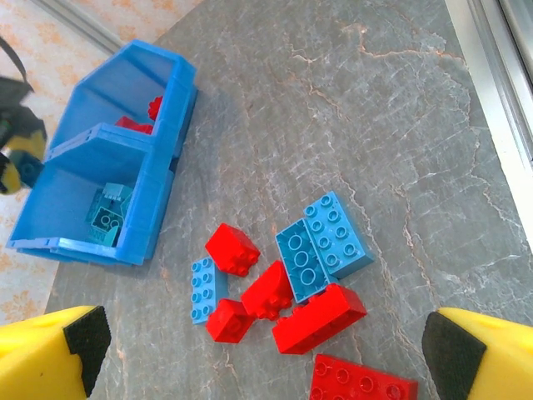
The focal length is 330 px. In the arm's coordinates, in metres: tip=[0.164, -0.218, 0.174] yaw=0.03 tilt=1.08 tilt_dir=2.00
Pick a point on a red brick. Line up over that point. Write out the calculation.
Red brick: at (233, 248)
Where the gripper would land: (421, 351)
Error right in the image ≈ -0.137 m
Error up in the image ≈ 0.092 m
Image right, in the arm's axes = (cos(yaw), sin(yaw)) = (cos(0.03), sin(0.03)) = (1.000, 0.030)
Image up, in the arm's axes = (-sin(yaw), cos(yaw)) = (-0.030, 1.000)
Move = error right × image right + error up × image up = -0.137 × (1.000, 0.030) + 0.092 × (-0.030, 1.000) = (-0.140, 0.088) m
New position = tip + move = (0.164, -0.218) + (-0.140, 0.088) = (0.024, -0.130) m
Distance to move = √((-0.140)² + 0.088²) = 0.165 m
Lined up before the move (within 0.02 m)? 0.165 ≥ 0.02, so no
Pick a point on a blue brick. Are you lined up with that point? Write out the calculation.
Blue brick: at (337, 233)
Where the gripper would land: (421, 351)
Error right in the image ≈ -0.038 m
Error up in the image ≈ 0.084 m
Image right, in the arm's axes = (cos(yaw), sin(yaw)) = (cos(0.03), sin(0.03)) = (1.000, 0.030)
Image up, in the arm's axes = (-sin(yaw), cos(yaw)) = (-0.030, 1.000)
Move = error right × image right + error up × image up = -0.038 × (1.000, 0.030) + 0.084 × (-0.030, 1.000) = (-0.041, 0.083) m
New position = tip + move = (0.164, -0.218) + (-0.041, 0.083) = (0.123, -0.135) m
Distance to move = √((-0.041)² + 0.083²) = 0.093 m
Lined up (within 0.02 m)? 0.093 ≥ 0.02, so no
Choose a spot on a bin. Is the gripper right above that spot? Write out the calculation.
Bin: at (155, 192)
Where the gripper would land: (421, 351)
Error right in the image ≈ -0.279 m
Error up in the image ≈ 0.201 m
Image right, in the arm's axes = (cos(yaw), sin(yaw)) = (cos(0.03), sin(0.03)) = (1.000, 0.030)
Image up, in the arm's axes = (-sin(yaw), cos(yaw)) = (-0.030, 1.000)
Move = error right × image right + error up × image up = -0.279 × (1.000, 0.030) + 0.201 × (-0.030, 1.000) = (-0.285, 0.193) m
New position = tip + move = (0.164, -0.218) + (-0.285, 0.193) = (-0.121, -0.025) m
Distance to move = √((-0.285)² + 0.193²) = 0.344 m
Lined up (within 0.02 m)? 0.344 ≥ 0.02, so no
